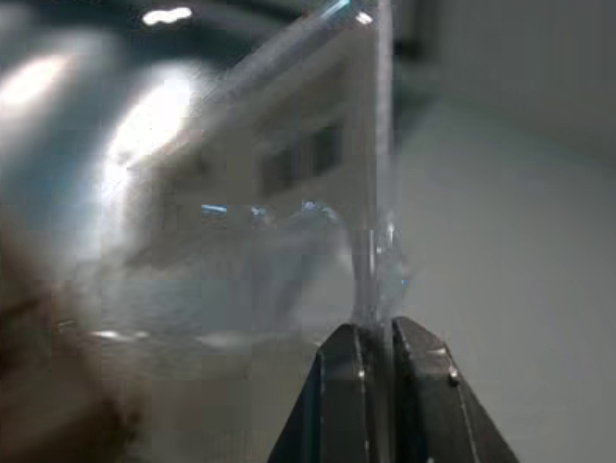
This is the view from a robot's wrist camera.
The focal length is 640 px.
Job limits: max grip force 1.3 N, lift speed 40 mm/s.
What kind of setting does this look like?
indoors, with bright lights overhead
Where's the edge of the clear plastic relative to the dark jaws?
between the jaw tips
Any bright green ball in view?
no
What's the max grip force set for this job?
1.3 N
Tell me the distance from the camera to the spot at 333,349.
89 millimetres
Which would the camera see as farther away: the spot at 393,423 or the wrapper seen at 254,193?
the wrapper seen at 254,193
